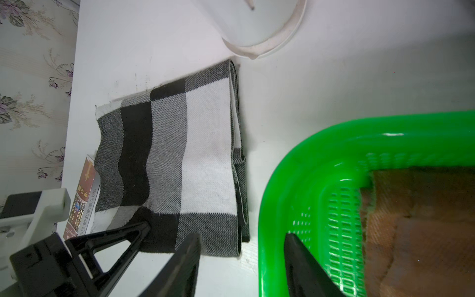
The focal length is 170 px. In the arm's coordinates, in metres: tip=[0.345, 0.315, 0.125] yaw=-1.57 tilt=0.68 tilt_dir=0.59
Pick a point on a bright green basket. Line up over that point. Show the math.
Bright green basket: pixel (295, 179)
Going straight down, the gripper lands at: (256, 225)
Offset right in the image: about 0.027 m
Offset up in the image: about 0.032 m
Image right, in the arm's axes = (cos(yaw), sin(yaw)) = (cos(-1.57), sin(-1.57)) = (0.001, -1.000)
Image up, in the arm's axes = (-sin(yaw), cos(yaw)) = (1.000, 0.001)
Move = offset right * image right + offset up * image up = 0.027 * (0.001, -1.000) + 0.032 * (1.000, 0.001) = (0.032, -0.027) m
Goal = tip + move = (0.345, 0.315) + (0.032, -0.027) = (0.377, 0.288) m
Length of the move = sqrt(0.032^2 + (-0.027)^2) = 0.042 m
Lined up before the move (within 0.02 m)? 0.042 >= 0.02, so no
